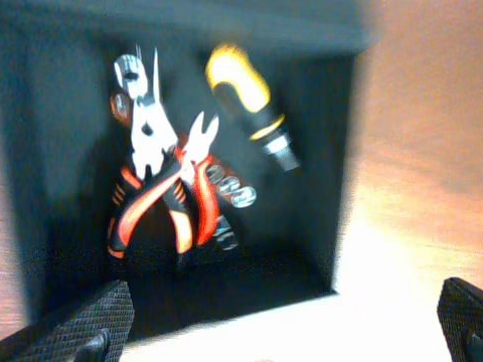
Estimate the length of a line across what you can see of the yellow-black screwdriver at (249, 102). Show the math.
Physical size ≈ 11.1 cm
Endpoints: (214, 50), (294, 168)
Size in the image = √((294 − 214)² + (168 − 50)²) = 143 px
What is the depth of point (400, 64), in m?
0.32
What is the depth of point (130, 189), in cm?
21.4
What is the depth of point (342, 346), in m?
0.39
